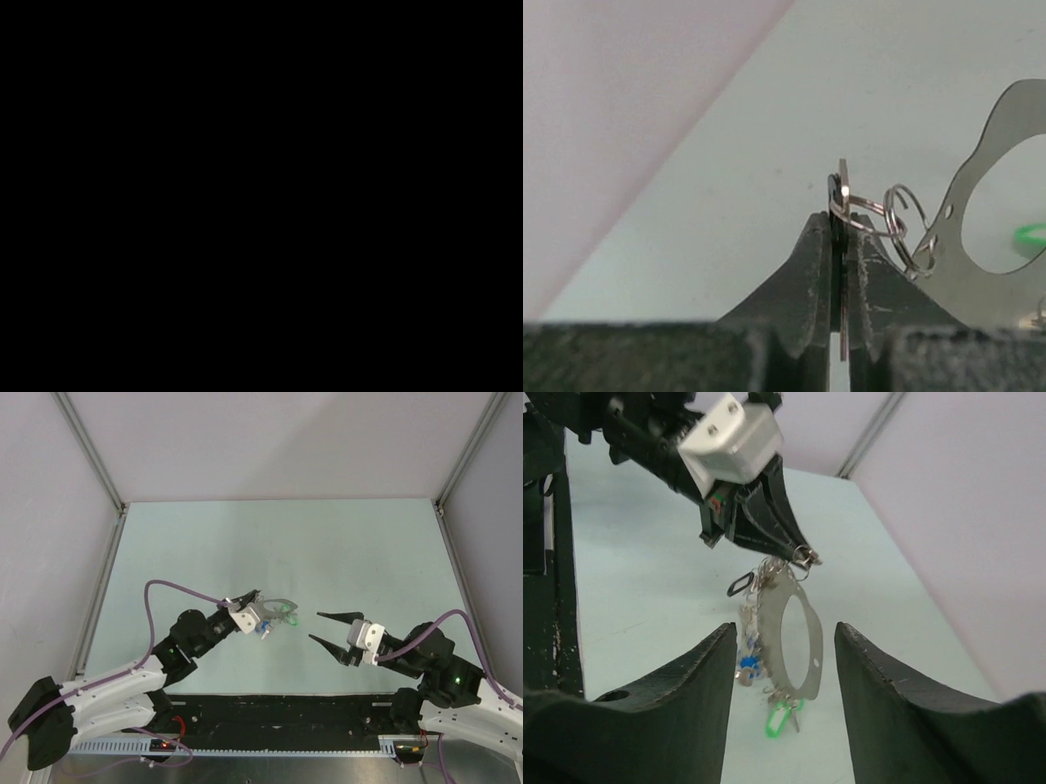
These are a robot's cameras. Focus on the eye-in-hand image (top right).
Question: From this vantage point, how far off is the point at (699,153) in cm?
Answer: 63.6 cm

Question: the point at (917,92) or the point at (681,236) nearer to camera
Answer: The point at (917,92)

Question: How far apart are the point at (854,248) and the point at (629,299) in real space, point to point in cm?
Answer: 49.3 cm

Question: Would you say the point at (911,169) sits under 60 cm away from the camera?
Answer: Yep

Question: Tell me the distance from the camera to the point at (629,299). In cm, please.
Answer: 57.0 cm

